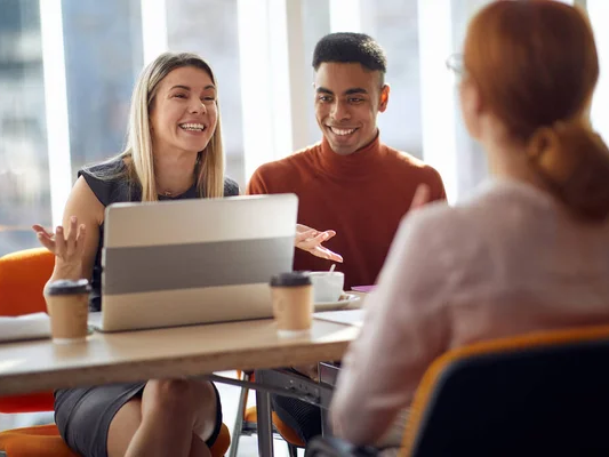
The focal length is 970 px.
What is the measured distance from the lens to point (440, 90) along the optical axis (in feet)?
15.9

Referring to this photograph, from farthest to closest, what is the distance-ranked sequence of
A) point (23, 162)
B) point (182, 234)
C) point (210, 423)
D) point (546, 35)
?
point (23, 162), point (210, 423), point (182, 234), point (546, 35)

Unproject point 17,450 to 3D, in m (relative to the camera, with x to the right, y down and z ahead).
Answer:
(-0.64, 0.50, 2.18)

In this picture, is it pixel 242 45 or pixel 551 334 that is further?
pixel 242 45

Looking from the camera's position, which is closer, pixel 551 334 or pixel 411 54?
pixel 551 334

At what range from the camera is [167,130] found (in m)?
2.74

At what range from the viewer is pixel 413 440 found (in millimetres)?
1077

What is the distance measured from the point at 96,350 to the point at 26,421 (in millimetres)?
2779

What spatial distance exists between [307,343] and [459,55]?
0.56 m

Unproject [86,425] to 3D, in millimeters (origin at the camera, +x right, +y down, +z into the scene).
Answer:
(-480, 434, 2138)

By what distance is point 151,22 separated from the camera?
4300 mm

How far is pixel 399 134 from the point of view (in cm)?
492

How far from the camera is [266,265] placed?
1.86m

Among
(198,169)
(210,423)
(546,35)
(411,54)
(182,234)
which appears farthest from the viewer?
(411,54)

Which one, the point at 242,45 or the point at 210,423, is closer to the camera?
the point at 210,423

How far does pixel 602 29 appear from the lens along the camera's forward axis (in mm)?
4989

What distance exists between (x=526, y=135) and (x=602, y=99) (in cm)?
404

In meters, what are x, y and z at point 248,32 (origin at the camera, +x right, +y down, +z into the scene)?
(-0.26, -0.92, 4.53)

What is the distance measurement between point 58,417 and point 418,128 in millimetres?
3063

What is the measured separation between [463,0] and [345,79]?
1.95 m

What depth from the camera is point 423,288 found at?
117 cm

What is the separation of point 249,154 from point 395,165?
1509 millimetres

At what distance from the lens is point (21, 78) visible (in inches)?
157
